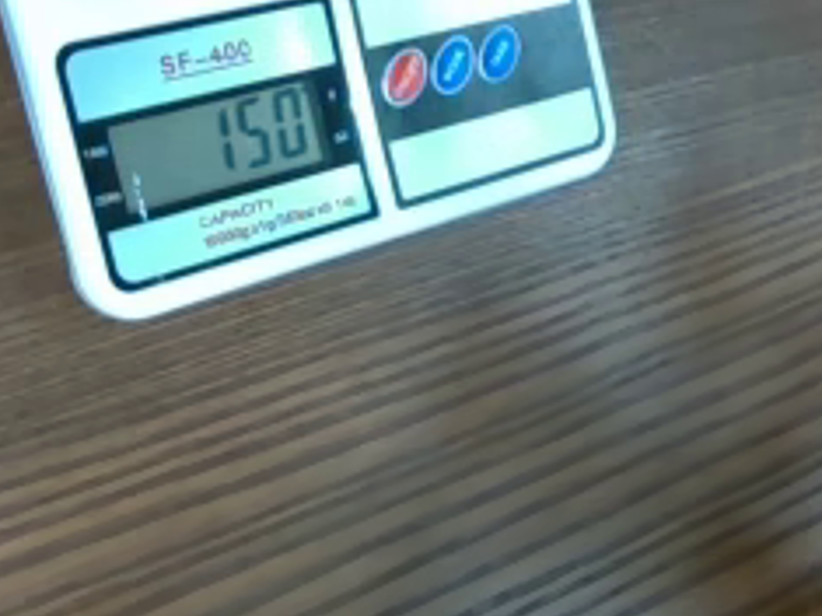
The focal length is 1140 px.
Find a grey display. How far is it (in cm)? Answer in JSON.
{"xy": [239, 141], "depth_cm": 26.2}
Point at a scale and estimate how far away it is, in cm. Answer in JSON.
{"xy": [309, 47], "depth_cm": 27.0}
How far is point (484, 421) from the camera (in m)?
0.299
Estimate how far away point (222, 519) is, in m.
0.265
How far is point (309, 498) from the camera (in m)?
0.275
